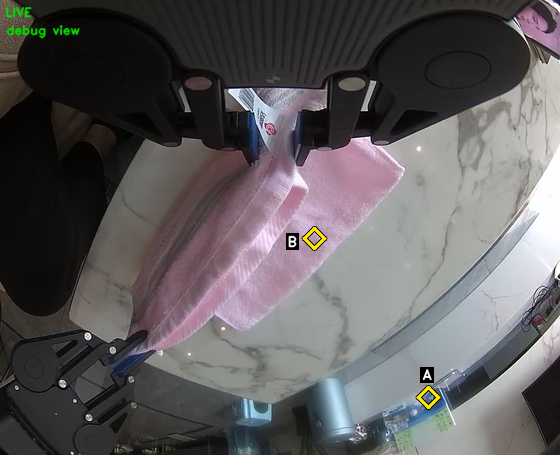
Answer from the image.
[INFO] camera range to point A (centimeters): 109.4
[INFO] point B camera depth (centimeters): 32.4
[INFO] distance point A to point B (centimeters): 155.5
